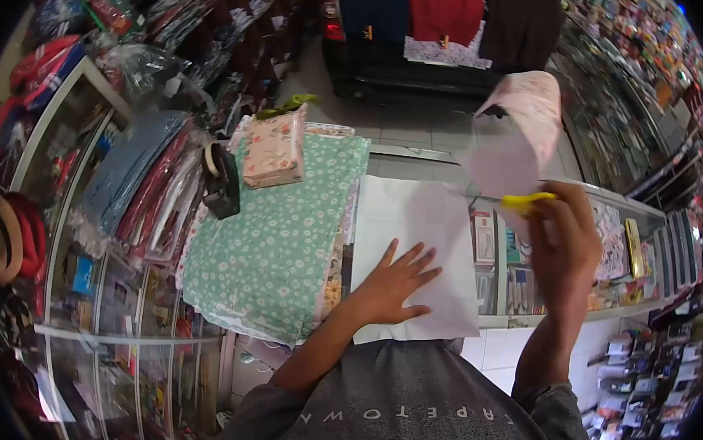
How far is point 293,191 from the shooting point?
1.738 ft

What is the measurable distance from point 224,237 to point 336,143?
1.075 ft

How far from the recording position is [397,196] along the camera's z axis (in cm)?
50.8

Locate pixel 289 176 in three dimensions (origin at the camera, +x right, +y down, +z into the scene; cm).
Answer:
(-13.0, -9.0, 50.9)

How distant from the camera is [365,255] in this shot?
466 mm

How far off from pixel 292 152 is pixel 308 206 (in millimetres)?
117

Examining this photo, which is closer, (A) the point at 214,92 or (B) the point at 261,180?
(B) the point at 261,180

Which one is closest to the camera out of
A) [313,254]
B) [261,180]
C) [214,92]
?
[313,254]

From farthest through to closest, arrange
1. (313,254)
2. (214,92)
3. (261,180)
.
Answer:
1. (214,92)
2. (261,180)
3. (313,254)

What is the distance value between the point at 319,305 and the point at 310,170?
28.7 cm

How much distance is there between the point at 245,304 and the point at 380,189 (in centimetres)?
36.2

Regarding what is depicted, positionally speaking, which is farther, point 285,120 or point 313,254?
point 285,120

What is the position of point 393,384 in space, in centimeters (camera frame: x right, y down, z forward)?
(5.5, 21.8, 28.0)

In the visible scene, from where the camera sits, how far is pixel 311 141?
1.887ft

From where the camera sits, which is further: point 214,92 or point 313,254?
point 214,92

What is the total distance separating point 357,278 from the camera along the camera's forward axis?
448 millimetres

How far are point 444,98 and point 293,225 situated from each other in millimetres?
1549

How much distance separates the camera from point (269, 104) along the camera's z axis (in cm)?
169.1

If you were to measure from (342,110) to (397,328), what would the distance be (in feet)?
5.641

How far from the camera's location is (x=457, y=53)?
3.479 ft

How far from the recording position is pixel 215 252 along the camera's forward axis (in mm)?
478

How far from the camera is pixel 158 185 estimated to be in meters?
0.416

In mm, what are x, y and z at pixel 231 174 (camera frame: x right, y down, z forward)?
(-273, -104, 522)
